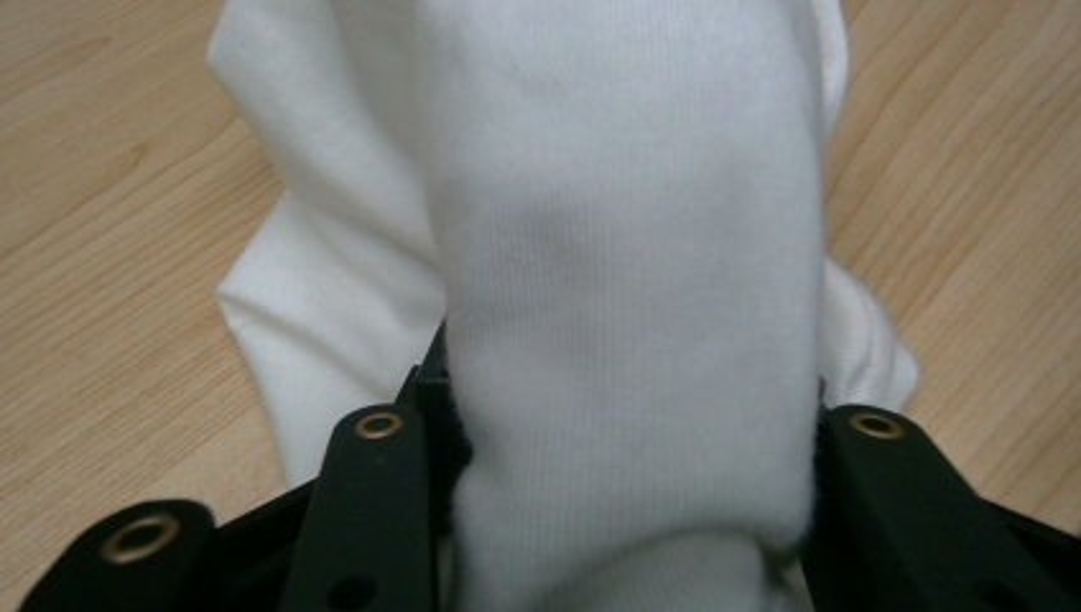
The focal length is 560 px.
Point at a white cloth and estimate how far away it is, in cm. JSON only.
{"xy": [554, 154], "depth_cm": 6.0}
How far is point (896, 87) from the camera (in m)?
0.158
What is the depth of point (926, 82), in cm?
15.8
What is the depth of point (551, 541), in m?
0.061
